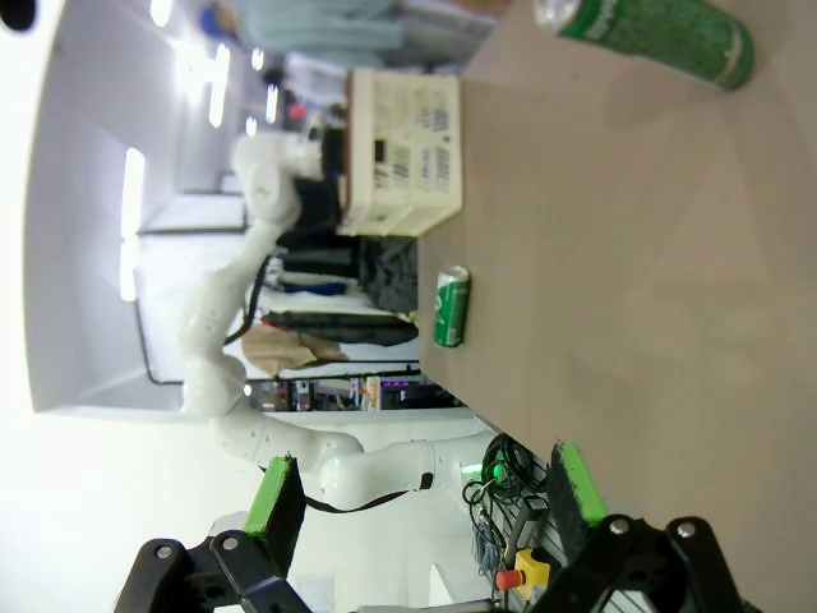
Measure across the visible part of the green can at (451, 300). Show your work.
True span: about 14.0 cm
Endpoints: (450, 347), (453, 267)
Apparent span = sqrt((453 - 450)^2 + (347 - 267)^2) = 80 px
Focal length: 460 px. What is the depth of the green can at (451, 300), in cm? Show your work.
Distance from the camera = focal length * true span / apparent span = 460 * 14.0 / 80 = 80.5 cm
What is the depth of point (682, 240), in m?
0.289
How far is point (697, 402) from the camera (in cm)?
27.4
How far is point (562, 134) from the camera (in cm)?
45.3
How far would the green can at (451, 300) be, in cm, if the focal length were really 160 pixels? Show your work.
Distance from the camera = focal length * true span / apparent span = 160 * 14.0 / 80 = 28.0 cm
